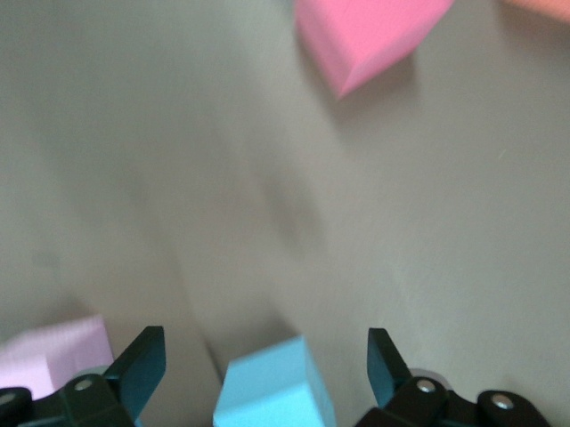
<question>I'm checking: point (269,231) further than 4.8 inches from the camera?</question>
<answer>Yes.</answer>
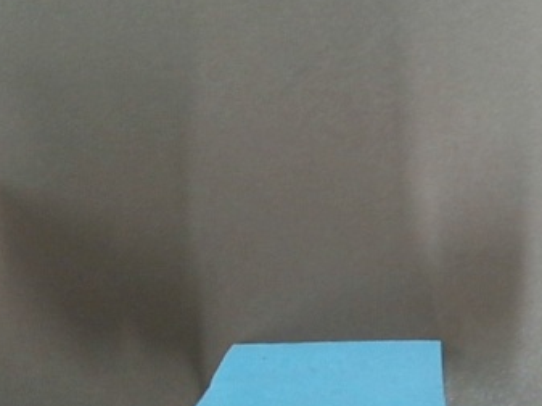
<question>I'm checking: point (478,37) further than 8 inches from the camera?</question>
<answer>No.</answer>
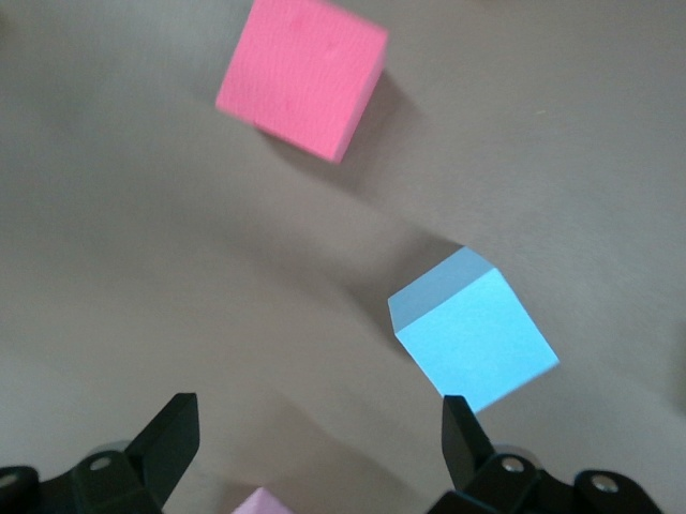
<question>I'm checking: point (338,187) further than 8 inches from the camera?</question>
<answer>Yes.</answer>
